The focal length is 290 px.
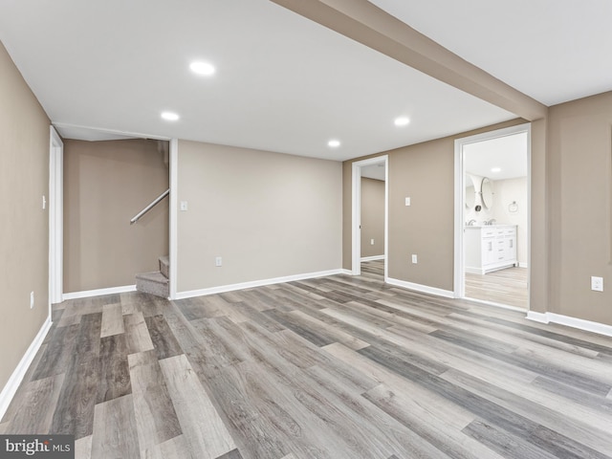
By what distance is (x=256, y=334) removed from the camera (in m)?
2.65

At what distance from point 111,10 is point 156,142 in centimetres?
324

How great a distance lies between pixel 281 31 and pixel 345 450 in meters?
2.19

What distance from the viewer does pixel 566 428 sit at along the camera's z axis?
146 centimetres

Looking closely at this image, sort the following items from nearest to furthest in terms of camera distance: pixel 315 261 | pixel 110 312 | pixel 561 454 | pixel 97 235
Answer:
pixel 561 454
pixel 110 312
pixel 97 235
pixel 315 261

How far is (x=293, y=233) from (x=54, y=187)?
3206mm

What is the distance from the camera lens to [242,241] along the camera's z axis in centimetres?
438

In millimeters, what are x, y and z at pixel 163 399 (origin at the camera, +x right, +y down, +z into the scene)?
(-832, 995, 1705)

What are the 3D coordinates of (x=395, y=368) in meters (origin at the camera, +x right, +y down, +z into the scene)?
(0.63, 0.98, 2.04)

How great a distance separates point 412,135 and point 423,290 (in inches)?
84.1

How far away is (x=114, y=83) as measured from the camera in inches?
90.4

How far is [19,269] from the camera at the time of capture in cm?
204

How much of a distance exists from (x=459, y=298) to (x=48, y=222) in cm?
478

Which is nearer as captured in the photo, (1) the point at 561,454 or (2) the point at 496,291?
(1) the point at 561,454

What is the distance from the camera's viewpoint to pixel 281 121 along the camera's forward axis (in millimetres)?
3199

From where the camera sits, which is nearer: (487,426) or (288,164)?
(487,426)

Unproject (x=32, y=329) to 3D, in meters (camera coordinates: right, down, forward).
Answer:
(-2.17, 0.79, 2.30)

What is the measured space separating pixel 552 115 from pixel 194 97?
136 inches

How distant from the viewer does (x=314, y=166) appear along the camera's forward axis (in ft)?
16.9

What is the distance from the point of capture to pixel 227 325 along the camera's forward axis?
2881mm

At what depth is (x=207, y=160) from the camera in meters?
4.10

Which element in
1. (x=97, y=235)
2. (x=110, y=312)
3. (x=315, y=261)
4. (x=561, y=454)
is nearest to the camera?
(x=561, y=454)

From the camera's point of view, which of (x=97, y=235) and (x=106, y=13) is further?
(x=97, y=235)
